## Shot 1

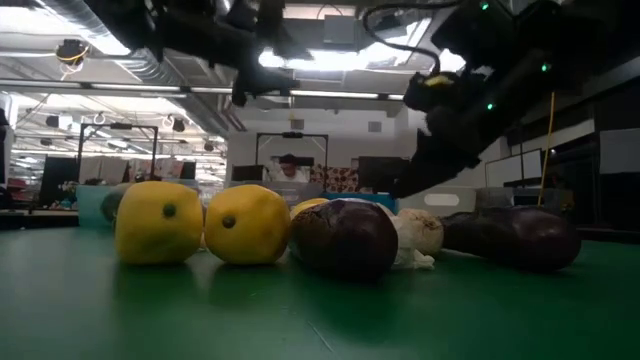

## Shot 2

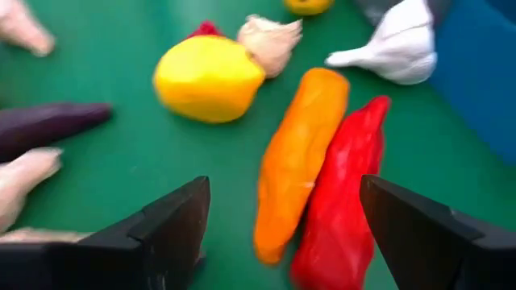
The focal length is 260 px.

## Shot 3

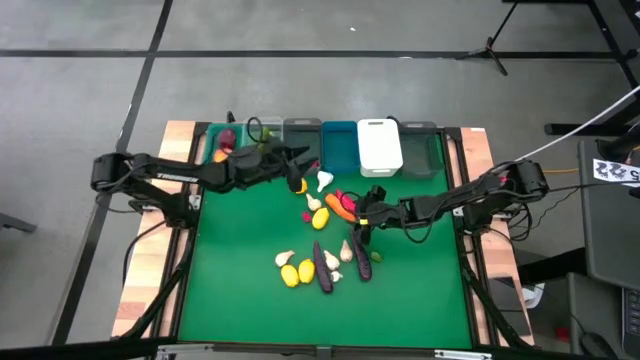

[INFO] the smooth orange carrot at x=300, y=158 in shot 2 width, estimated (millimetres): 34
